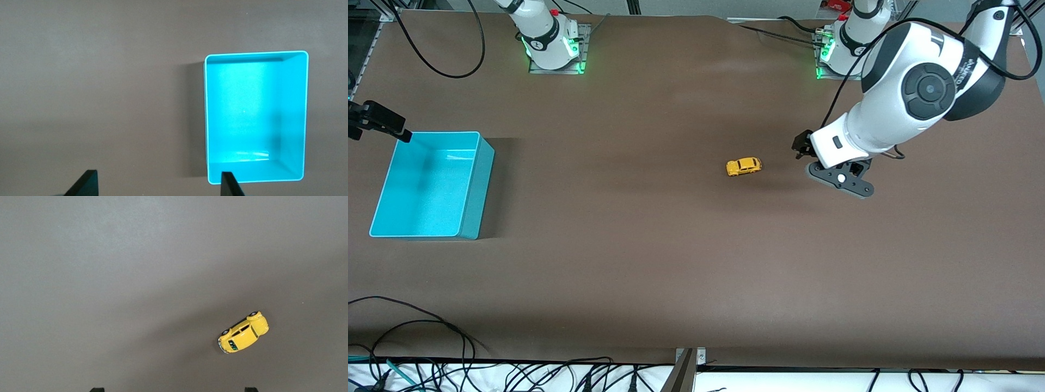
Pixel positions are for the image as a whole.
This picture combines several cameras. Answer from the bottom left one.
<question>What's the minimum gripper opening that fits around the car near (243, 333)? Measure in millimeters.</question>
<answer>51 millimeters</answer>
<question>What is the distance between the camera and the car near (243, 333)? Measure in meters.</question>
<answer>0.464 meters</answer>
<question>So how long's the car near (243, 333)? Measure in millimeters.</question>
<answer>110 millimeters</answer>
